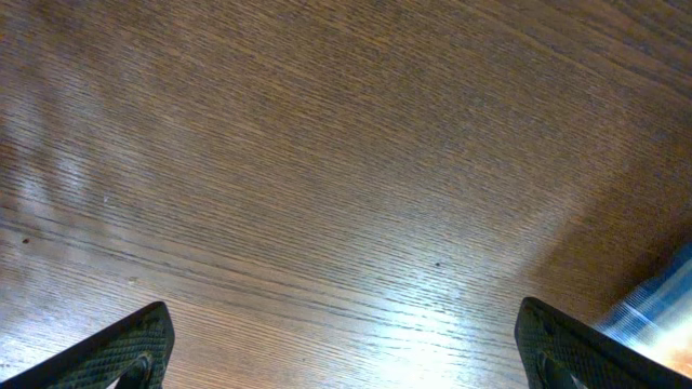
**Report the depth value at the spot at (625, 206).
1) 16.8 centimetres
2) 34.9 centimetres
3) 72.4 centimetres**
1

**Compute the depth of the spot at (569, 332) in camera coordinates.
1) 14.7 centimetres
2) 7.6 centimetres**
2

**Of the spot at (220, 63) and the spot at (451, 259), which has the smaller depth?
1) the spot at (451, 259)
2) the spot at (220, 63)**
2

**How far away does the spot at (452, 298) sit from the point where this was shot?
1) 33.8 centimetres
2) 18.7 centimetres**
2

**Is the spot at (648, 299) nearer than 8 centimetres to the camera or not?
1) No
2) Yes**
1

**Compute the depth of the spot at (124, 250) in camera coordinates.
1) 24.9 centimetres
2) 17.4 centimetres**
2

